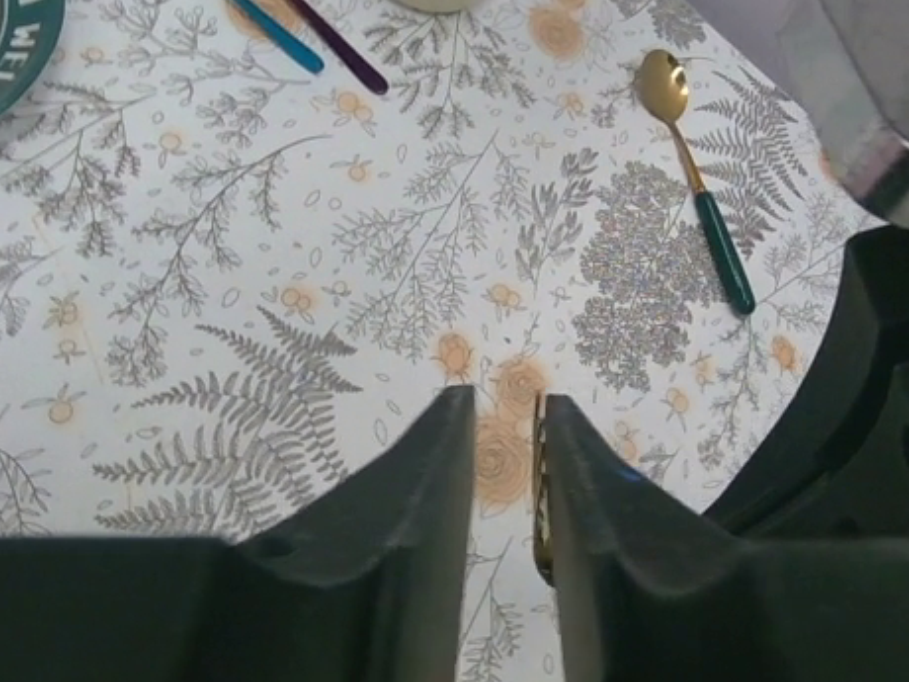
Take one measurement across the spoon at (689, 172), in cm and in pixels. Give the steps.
Physical size ≈ 17.1 cm
Edges: (652, 52), (729, 303)
Apparent size = √((729 − 652)² + (303 − 52)²) = 263 px
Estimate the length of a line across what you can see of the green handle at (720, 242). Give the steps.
Physical size ≈ 8.2 cm
Edges: (702, 192), (746, 312)
Apparent size = √((746 − 702)² + (312 − 192)²) = 128 px
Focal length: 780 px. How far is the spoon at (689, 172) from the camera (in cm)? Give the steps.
Distance from the camera = focal length × physical size ÷ apparent size = 780 × 17.1 ÷ 263 = 50.7 cm
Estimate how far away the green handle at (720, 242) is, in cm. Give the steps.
Distance from the camera = focal length × physical size ÷ apparent size = 780 × 8.2 ÷ 128 = 50.0 cm
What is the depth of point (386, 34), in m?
0.438
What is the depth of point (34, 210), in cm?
32.9
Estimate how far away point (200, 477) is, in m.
0.322
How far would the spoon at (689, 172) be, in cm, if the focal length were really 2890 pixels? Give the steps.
Distance from the camera = focal length × physical size ÷ apparent size = 2890 × 17.1 ÷ 263 = 187.9 cm
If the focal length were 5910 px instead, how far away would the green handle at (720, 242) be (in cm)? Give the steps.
Distance from the camera = focal length × physical size ÷ apparent size = 5910 × 8.2 ÷ 128 = 378.6 cm
